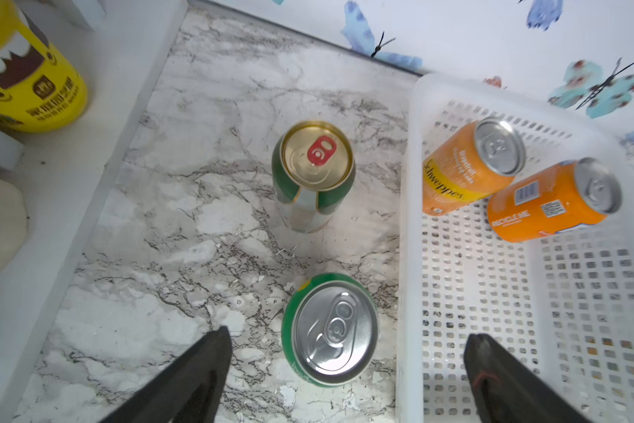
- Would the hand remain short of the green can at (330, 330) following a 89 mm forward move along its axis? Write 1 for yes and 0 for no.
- 0
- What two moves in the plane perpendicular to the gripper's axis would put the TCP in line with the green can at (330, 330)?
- 10 mm left, 45 mm down
